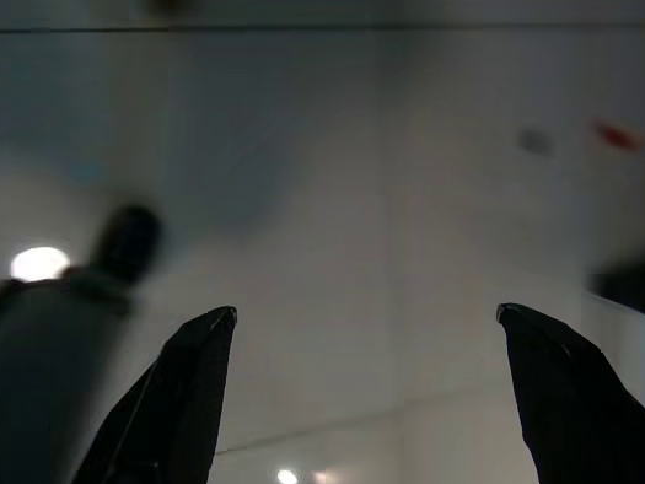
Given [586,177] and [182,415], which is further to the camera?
[586,177]

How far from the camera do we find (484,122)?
0.853 metres

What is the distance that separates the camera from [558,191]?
0.887 m

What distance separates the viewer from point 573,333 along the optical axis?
0.318 feet

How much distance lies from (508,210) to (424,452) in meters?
0.455

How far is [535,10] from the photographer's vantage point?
2.808ft

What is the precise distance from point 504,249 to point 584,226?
0.172 metres

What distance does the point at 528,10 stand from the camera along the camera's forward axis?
854 mm

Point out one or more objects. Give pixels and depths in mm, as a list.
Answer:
- small red scrap [614,134]: 907 mm

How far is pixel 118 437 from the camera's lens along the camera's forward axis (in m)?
0.071

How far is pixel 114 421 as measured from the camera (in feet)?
0.242

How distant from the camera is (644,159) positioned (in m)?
0.928

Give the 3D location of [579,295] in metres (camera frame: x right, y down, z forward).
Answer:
(0.482, 0.100, 0.922)

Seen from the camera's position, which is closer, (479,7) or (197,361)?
(197,361)

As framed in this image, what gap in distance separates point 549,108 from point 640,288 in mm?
387

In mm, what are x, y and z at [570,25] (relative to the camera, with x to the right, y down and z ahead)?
(437, -382, 870)

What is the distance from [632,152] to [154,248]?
33.95 inches

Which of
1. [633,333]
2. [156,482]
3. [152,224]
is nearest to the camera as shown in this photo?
[156,482]
